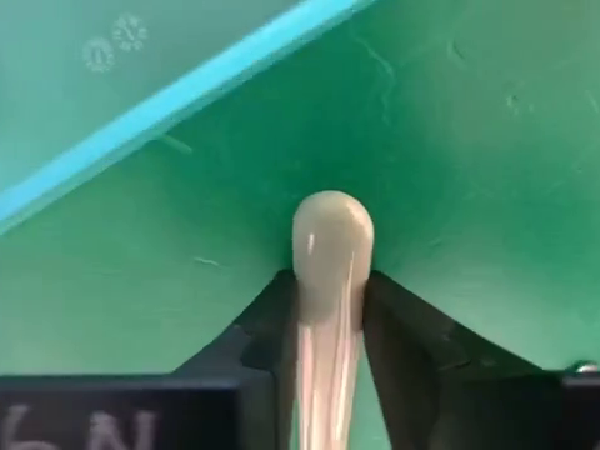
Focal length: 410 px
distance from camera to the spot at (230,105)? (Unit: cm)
Approximately 8.5 cm.

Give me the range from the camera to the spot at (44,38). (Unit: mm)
79 mm or so.

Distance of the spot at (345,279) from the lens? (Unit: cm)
9.4 cm from the camera.

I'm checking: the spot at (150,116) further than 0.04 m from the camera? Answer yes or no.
yes

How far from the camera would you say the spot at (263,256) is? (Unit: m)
About 0.097 m.

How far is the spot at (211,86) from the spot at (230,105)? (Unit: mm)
I get 5 mm.

